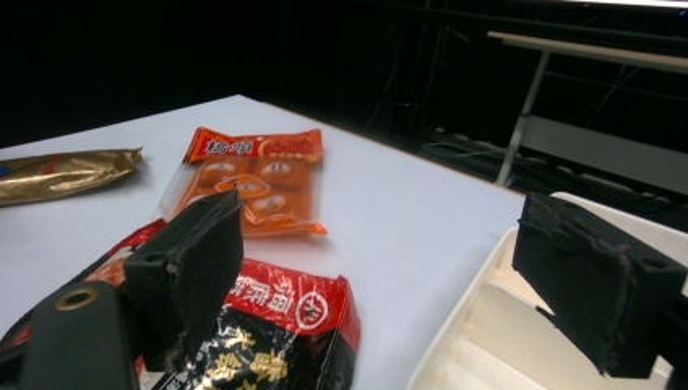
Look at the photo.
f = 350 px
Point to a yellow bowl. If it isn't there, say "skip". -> skip
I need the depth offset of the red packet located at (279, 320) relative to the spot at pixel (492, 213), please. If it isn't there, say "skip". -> about -17.4 cm
